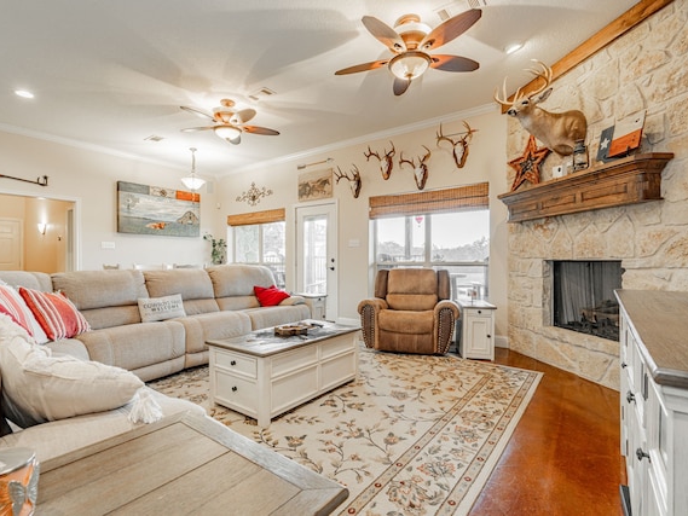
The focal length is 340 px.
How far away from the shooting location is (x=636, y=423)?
122 cm

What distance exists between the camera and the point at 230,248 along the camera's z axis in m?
7.20

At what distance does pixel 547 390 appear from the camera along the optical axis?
282 cm

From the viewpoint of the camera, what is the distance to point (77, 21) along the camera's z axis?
261cm

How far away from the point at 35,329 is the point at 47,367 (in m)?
1.60

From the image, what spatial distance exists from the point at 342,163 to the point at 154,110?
2.70 meters

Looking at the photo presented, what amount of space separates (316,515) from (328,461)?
142cm

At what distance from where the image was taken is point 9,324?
126cm

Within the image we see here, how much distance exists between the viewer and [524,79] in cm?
365

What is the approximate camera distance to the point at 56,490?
626mm

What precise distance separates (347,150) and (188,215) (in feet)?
11.6

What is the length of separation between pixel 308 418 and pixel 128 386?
1.39 m

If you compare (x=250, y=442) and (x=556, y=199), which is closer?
(x=250, y=442)

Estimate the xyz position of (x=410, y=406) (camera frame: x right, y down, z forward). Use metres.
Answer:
(0.48, 1.07, 2.49)

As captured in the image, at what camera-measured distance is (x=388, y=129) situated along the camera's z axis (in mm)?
4961

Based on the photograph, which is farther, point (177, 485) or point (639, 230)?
point (639, 230)

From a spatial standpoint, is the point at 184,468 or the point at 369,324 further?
the point at 369,324

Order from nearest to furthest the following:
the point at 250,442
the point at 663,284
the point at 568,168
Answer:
1. the point at 250,442
2. the point at 663,284
3. the point at 568,168

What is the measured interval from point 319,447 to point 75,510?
5.10ft

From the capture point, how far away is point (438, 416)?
2348 millimetres

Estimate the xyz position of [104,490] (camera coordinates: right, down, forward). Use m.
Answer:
(-0.45, 0.44, 0.64)

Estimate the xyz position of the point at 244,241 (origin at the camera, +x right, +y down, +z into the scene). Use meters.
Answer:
(-2.07, -0.36, 7.11)

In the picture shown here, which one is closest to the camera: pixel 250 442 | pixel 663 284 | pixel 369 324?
pixel 250 442
